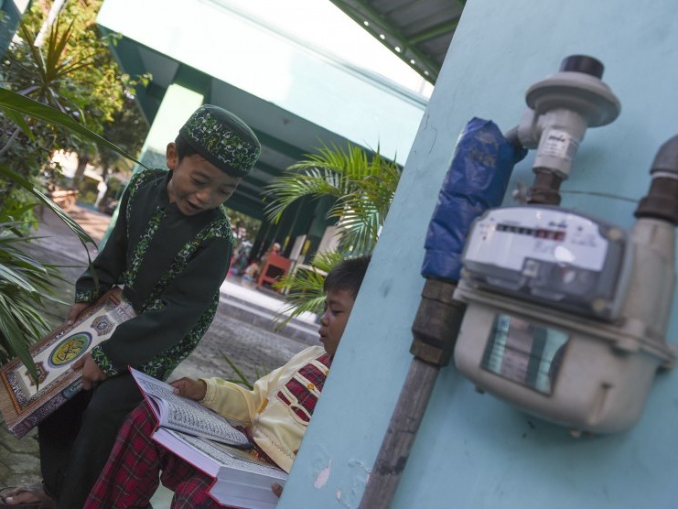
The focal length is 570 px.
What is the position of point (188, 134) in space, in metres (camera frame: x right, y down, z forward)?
(-0.47, -0.37, 1.75)

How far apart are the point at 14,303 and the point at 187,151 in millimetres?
1157

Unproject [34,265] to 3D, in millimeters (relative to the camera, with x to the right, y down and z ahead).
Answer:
(-1234, 46, 2296)

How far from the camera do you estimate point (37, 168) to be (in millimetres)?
4698

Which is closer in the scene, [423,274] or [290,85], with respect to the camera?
[423,274]

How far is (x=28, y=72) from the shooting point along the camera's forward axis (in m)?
4.22

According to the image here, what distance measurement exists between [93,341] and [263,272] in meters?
11.7

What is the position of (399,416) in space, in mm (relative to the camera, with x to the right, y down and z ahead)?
(90, 242, 841)

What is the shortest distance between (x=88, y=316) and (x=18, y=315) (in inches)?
26.7

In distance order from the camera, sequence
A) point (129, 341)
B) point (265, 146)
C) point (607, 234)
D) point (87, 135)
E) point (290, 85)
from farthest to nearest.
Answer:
point (265, 146) > point (290, 85) > point (129, 341) > point (87, 135) > point (607, 234)

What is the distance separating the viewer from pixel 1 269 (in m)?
1.25

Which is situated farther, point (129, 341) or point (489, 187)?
point (129, 341)

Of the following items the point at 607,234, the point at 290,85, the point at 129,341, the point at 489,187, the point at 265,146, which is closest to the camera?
the point at 607,234

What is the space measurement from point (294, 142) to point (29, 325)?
7.53 meters

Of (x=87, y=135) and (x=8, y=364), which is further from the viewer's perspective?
(x=8, y=364)

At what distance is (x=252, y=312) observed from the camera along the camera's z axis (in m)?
8.29

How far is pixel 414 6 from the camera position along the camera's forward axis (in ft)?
14.6

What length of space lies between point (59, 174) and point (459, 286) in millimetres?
5541

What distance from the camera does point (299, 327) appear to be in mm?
8488

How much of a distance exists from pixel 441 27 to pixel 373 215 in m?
2.38

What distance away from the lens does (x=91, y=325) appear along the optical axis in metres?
1.72

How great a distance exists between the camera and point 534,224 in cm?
65

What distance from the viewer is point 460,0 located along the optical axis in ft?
13.2
